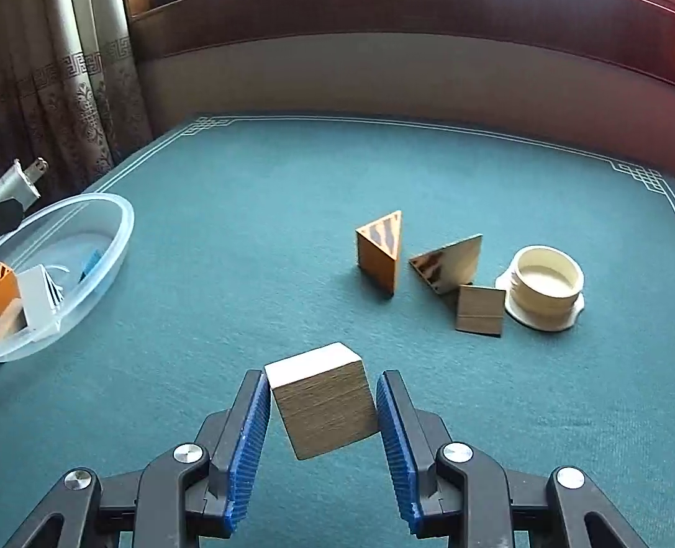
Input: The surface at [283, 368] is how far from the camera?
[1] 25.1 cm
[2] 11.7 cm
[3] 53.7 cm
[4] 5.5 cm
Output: 2
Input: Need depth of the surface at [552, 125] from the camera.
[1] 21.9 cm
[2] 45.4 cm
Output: 2
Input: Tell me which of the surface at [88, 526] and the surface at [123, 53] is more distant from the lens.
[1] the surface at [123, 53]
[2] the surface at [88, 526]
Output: 1
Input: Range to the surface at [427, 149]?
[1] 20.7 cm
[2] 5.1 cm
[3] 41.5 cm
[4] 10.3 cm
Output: 3
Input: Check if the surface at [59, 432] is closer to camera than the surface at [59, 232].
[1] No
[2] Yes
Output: 2
